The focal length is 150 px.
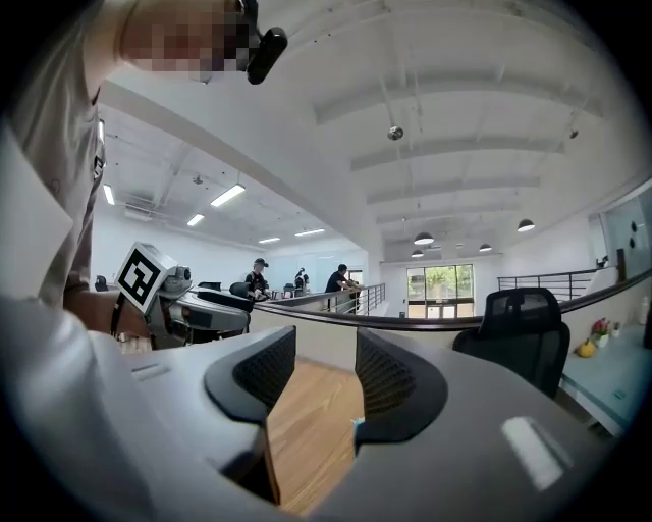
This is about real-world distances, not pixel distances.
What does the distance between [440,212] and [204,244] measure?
870.9cm

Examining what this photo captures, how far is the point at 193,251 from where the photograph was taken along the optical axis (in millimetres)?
4581

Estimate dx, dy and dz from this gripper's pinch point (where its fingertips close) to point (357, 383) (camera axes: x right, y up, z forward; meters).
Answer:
(0.146, -0.518, 0.452)

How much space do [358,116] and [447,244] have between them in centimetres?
606.1

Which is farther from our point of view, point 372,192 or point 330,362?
point 372,192

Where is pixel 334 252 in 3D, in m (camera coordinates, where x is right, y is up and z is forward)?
(0.345, 0.117, 5.951)

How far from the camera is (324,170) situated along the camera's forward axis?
225.0 cm

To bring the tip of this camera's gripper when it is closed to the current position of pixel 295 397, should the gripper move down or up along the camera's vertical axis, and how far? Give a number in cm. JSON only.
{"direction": "down", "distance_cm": 50.3}

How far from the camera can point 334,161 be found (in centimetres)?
264.8

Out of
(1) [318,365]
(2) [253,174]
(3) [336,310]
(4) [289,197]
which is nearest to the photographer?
(1) [318,365]

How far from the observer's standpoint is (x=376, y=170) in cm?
328.9

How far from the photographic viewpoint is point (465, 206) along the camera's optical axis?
4090mm

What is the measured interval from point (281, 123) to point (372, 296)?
5246 millimetres

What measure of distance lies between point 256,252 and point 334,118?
646.3cm

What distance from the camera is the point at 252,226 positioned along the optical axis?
21.361 ft

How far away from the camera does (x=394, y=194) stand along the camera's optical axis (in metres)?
4.100

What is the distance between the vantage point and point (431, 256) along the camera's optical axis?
6.042 metres

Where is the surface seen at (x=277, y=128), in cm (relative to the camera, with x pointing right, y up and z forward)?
(-51.4, 134.9, 132.9)

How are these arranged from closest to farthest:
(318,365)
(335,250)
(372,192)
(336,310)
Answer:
(318,365) < (336,310) < (372,192) < (335,250)

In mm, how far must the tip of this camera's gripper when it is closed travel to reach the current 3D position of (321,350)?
822

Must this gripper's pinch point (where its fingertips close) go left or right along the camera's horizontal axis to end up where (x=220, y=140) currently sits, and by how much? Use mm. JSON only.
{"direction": "left", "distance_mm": 761}

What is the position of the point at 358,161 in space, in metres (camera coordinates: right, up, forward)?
(0.721, 2.093, 3.087)

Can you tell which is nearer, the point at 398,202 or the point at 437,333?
the point at 437,333

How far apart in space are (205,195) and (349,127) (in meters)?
4.346

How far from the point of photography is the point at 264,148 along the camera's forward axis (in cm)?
119.5

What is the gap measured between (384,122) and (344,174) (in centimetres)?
132.5

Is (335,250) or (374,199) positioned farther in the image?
(335,250)
